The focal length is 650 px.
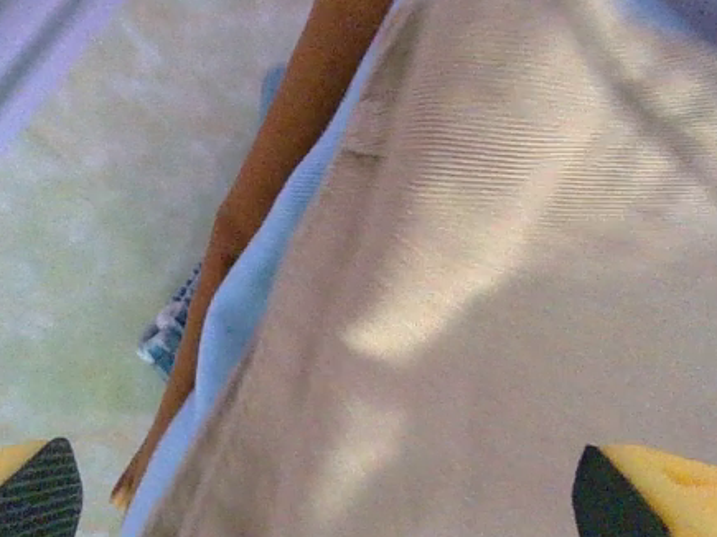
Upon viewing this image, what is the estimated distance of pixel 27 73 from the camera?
278mm

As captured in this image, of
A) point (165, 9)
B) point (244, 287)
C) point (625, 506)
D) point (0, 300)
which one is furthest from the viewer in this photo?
point (165, 9)

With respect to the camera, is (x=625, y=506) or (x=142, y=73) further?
(x=142, y=73)

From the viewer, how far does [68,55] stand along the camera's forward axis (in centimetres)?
28.4

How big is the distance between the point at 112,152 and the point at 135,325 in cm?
7.9

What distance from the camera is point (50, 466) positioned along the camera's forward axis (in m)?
0.088

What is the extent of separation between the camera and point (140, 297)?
285mm

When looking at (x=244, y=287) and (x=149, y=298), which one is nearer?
(x=244, y=287)

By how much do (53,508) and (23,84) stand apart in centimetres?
24.5

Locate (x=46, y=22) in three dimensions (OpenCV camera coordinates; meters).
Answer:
(-0.144, -0.114, 0.284)

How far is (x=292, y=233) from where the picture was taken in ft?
0.572

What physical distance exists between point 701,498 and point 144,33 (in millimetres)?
295

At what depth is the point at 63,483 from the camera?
0.093 meters

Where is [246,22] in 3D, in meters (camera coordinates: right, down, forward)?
(-0.056, -0.123, 0.313)

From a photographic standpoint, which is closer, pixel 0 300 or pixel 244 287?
pixel 244 287

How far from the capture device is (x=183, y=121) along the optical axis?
299 millimetres

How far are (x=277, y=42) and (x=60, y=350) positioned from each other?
17.9 centimetres

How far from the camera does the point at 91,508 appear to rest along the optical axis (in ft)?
0.888

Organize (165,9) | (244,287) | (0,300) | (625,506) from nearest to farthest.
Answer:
(625,506) < (244,287) < (0,300) < (165,9)

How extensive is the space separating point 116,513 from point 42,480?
0.694ft

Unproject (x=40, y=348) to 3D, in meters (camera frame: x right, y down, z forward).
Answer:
(-0.135, 0.034, 0.269)

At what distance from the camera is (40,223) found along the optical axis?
27.3 cm

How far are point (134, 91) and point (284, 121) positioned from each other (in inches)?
5.35
